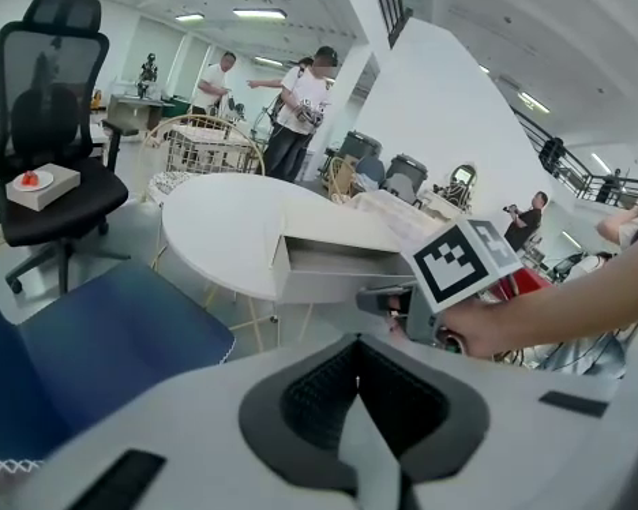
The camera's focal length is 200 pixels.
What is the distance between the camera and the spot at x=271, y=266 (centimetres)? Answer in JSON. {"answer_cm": 32.6}
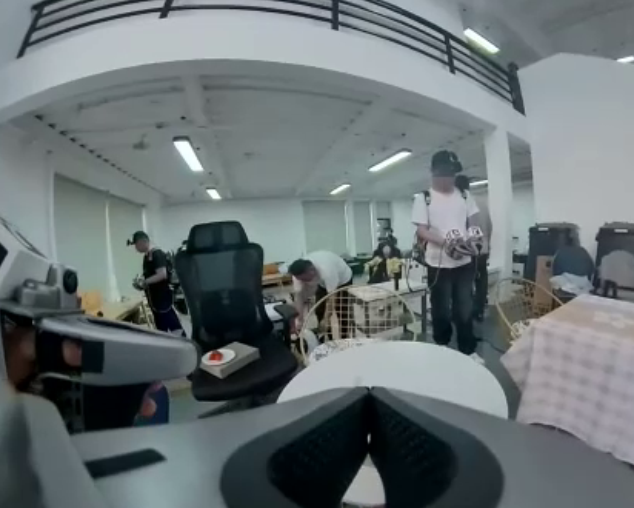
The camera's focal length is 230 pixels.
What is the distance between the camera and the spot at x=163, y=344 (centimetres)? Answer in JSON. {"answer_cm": 13.8}
